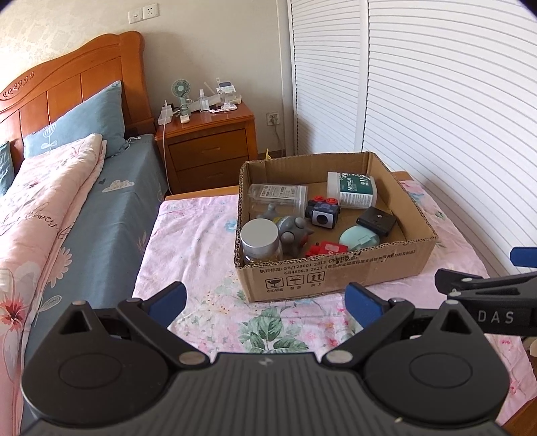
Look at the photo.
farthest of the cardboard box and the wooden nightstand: wooden nightstand
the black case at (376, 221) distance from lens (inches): 13
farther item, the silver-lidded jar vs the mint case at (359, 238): mint case
